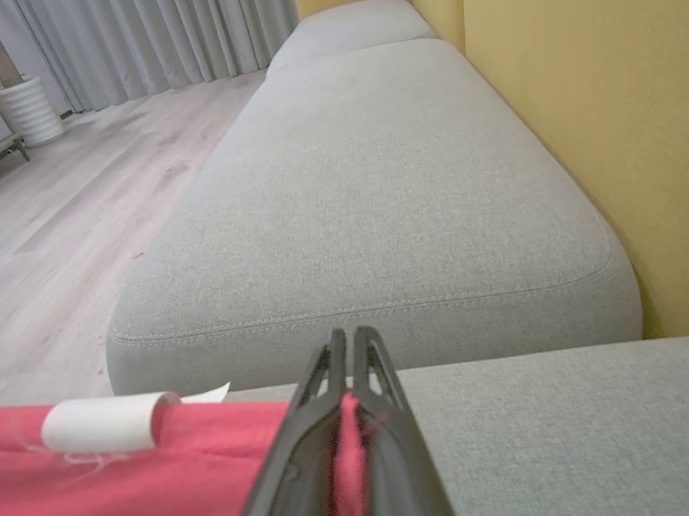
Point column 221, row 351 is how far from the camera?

40.8 centimeters

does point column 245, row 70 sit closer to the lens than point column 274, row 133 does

no

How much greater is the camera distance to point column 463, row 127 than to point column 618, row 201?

17.3 centimeters

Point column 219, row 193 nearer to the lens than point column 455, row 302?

no

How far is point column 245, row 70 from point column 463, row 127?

308.4 centimeters

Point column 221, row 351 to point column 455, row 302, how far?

22.5 centimeters

